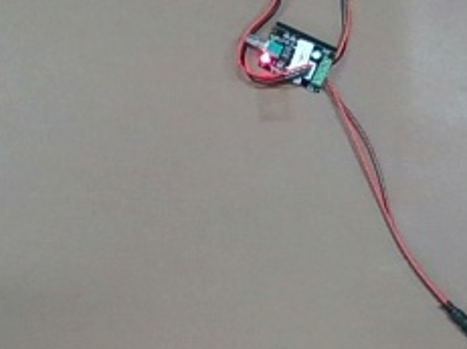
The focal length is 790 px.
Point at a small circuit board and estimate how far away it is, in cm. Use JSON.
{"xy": [290, 49], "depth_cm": 56.6}
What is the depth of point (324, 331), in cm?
60.3
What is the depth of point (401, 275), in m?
0.60
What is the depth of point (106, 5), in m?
0.57
